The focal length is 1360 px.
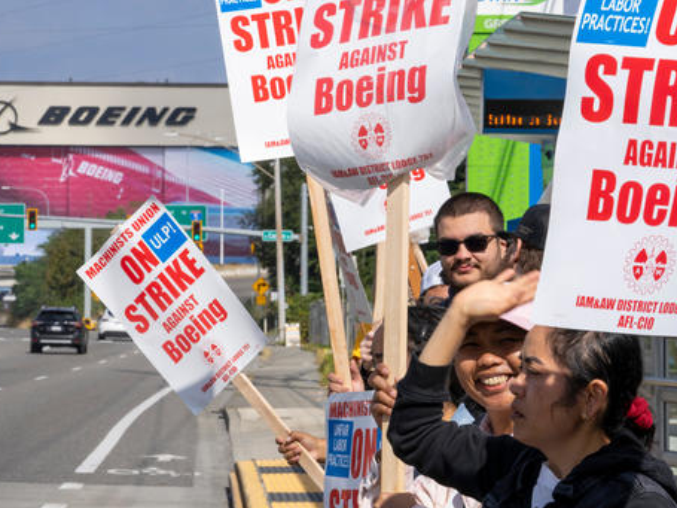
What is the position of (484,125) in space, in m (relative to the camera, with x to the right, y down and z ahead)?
(1.16, -1.02, 10.82)

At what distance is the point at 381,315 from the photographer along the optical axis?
4.65 m

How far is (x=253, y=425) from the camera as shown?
18.9m

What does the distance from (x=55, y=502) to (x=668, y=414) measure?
22.0ft

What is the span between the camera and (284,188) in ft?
217

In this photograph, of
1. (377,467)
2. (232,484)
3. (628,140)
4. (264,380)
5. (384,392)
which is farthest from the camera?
(264,380)

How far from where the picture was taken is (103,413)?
21553mm

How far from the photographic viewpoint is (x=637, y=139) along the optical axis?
249 cm

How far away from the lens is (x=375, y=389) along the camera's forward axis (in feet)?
11.6

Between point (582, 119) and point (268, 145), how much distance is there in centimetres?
290

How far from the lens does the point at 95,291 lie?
5506 millimetres

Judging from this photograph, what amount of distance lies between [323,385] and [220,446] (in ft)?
34.4

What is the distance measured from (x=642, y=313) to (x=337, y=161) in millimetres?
1640

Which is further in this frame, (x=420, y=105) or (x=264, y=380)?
(x=264, y=380)

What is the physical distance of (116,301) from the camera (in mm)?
5599

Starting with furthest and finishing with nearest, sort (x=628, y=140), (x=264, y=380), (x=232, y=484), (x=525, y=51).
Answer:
1. (x=264, y=380)
2. (x=232, y=484)
3. (x=525, y=51)
4. (x=628, y=140)

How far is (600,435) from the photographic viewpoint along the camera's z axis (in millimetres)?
2647

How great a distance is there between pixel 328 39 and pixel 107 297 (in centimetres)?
195

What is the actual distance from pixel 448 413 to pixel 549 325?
1.49 m

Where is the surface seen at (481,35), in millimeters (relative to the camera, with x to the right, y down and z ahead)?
(1489, -2280, 14188)

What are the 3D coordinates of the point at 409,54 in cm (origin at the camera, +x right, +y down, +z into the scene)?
(20, -55, 372)

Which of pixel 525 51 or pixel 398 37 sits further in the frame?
pixel 525 51

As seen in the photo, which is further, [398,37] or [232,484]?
[232,484]
